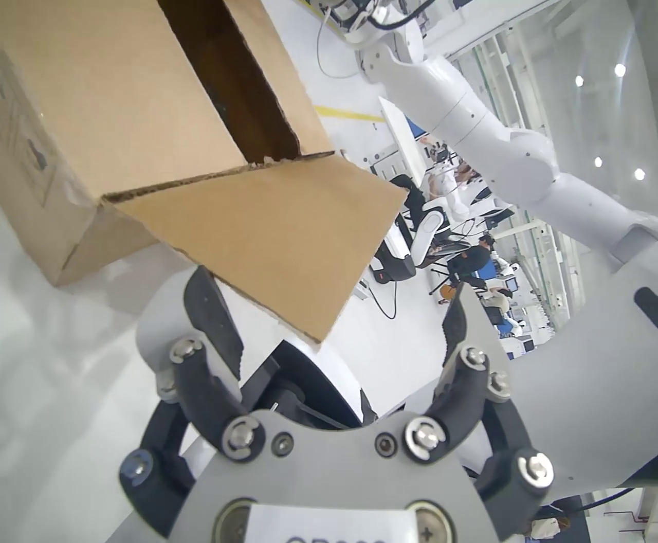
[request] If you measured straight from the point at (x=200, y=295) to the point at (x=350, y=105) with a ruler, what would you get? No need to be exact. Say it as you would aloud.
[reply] three thousand eight hundred eighty-five millimetres
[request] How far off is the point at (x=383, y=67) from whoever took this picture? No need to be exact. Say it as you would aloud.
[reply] three hundred sixty-one millimetres
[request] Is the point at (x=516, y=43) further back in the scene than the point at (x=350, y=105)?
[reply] yes
